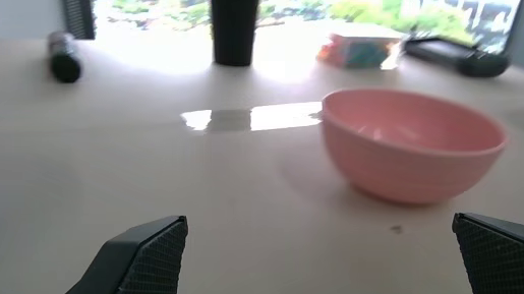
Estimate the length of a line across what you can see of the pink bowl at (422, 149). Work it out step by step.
Real size ≈ 10.7 cm
Edges: (324, 136), (495, 159)
Size in pixels = √((495 - 324)² + (159 - 136)²) = 173 px
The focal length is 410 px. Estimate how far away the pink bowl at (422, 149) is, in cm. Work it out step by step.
Distance = focal length × real size / size in pixels = 410 × 10.7 / 173 = 25.4 cm
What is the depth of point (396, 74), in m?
0.66
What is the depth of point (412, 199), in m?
0.27
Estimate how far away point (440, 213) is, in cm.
28.1
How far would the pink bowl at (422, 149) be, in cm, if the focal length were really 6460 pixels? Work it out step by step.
Distance = focal length × real size / size in pixels = 6460 × 10.7 / 173 = 399.5 cm
